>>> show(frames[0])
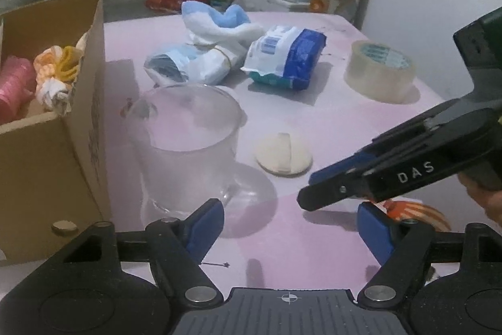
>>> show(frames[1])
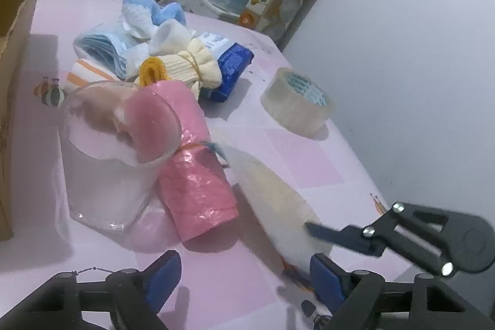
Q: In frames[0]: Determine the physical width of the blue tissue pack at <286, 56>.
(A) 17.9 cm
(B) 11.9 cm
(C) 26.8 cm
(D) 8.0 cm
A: (D) 8.0 cm
